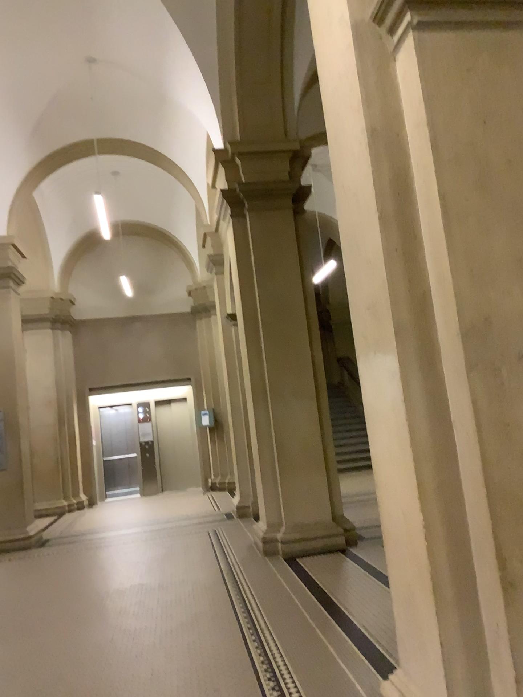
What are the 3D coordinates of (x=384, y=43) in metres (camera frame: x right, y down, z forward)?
(0.54, -1.29, 2.52)

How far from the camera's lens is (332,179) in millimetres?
2854

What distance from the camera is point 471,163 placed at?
92.3 inches

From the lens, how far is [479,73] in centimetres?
241

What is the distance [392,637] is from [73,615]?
2642mm

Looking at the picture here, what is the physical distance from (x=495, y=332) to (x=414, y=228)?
57 cm

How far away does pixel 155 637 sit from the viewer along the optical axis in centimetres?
414

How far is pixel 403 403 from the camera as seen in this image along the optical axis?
244 cm

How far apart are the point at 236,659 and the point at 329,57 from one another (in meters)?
3.55

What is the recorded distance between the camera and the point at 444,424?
2.31 metres

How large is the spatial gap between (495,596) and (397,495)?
55cm

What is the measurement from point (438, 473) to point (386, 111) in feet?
5.09

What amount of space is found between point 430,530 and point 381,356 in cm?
73

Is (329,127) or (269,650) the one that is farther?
(269,650)

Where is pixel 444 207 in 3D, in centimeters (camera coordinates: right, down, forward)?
(73, -53, 231)

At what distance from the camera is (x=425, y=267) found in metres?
2.43

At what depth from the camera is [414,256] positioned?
244cm

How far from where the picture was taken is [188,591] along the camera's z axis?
4.93 meters

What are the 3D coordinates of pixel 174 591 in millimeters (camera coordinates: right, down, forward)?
(-737, 2142, 4969)
